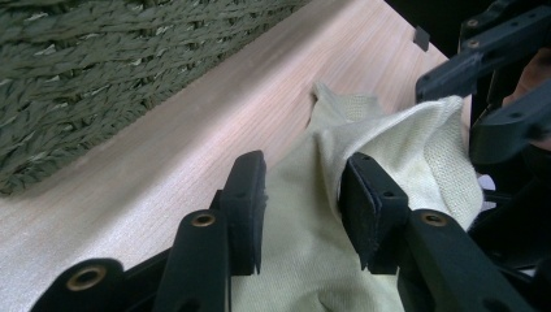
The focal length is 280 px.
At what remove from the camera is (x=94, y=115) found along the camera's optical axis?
9.9 centimetres

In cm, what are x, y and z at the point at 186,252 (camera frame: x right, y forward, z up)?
(-1.9, 6.0, -2.1)

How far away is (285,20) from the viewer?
21.9 cm

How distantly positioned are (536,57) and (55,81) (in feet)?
0.717

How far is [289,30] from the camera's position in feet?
0.707

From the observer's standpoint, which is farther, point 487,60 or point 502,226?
point 502,226

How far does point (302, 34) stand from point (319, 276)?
182mm

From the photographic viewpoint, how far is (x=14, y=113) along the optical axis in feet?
0.233

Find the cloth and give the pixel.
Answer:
(402, 142)

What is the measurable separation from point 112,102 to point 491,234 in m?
0.406

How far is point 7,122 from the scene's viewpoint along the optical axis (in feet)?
0.233

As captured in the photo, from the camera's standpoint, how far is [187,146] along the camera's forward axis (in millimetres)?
132

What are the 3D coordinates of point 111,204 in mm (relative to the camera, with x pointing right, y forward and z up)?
(-63, 106, -18)

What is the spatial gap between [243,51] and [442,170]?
0.134m

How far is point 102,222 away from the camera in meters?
0.102

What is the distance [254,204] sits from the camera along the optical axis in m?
0.076

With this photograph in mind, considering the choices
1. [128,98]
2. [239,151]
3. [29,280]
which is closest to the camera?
[29,280]

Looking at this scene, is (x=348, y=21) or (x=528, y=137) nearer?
(x=528, y=137)
